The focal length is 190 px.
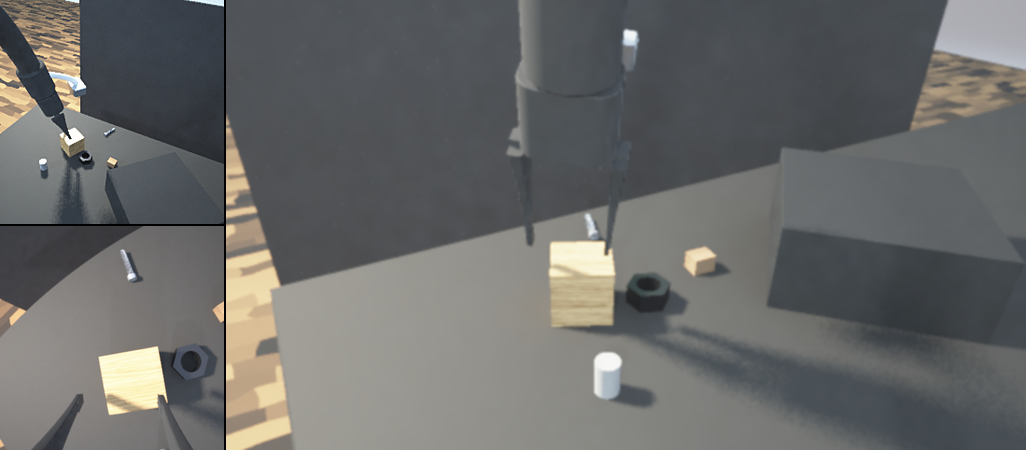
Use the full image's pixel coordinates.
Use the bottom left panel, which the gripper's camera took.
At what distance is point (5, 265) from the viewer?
51.7 cm

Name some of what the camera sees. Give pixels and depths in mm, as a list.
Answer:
- cube (132, 380): 171 mm
- nut (199, 361): 201 mm
- bolt (128, 267): 240 mm

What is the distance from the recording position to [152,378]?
0.168m

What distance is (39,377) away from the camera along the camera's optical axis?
9.86 inches

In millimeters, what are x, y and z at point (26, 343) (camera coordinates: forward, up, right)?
(262, -6, -129)

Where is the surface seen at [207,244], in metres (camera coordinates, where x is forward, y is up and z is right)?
(0.235, 0.146, 0.140)

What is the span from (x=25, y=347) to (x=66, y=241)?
19.42 inches

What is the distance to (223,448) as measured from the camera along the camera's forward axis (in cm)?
19.0

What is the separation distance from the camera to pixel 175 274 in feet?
0.776

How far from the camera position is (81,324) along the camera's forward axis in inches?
9.82

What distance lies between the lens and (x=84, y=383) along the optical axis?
0.237 metres

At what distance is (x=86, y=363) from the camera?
9.47 inches
